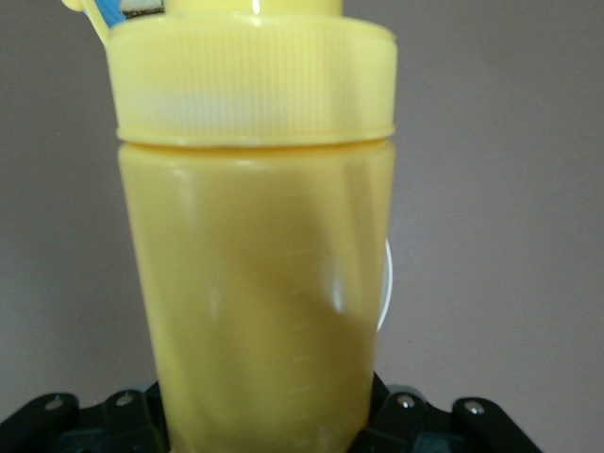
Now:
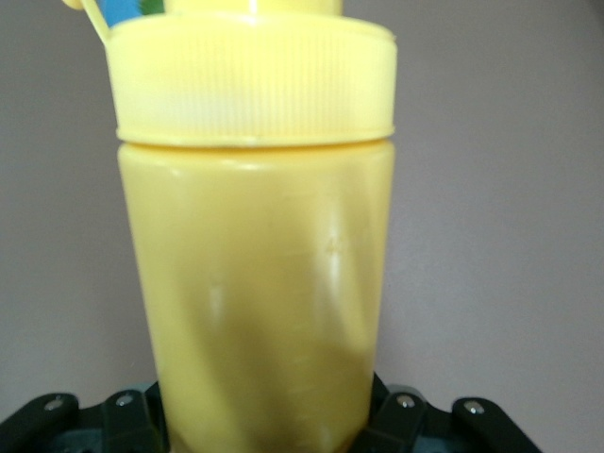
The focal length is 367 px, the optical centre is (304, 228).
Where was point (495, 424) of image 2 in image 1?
on the gripper
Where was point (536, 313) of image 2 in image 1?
[562, 386]
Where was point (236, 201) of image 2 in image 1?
moved
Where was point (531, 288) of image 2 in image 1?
[562, 359]
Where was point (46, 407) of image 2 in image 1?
on the gripper
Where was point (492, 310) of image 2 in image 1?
[516, 378]
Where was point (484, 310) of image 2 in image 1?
[508, 378]
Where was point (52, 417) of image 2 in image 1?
on the gripper
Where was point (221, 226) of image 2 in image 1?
moved
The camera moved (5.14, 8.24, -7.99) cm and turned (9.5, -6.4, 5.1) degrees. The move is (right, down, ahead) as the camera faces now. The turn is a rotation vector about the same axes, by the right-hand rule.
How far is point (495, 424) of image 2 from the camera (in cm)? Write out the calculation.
In image 1: it moves with the camera, so can't triangulate
Depth ~ 9.9 cm
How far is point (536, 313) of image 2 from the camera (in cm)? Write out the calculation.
In image 1: (562, 386)
Lens distortion: small
With the camera's turn undone = (562, 386) rotated by (-9.5, 6.4, -5.1) degrees = (677, 454)
Disparity in x = 677 - 536 = 141 px
Pixels from centre = 677 - 304 = 373 px
Depth = (focal length * move right - pixels from centre * move ahead) / disparity = (367 * 5.14 - 373 * (-7.99)) / 141 = (1886.38 - (-2980.27)) / 141 = 4866.65 / 141 = 34.5 cm
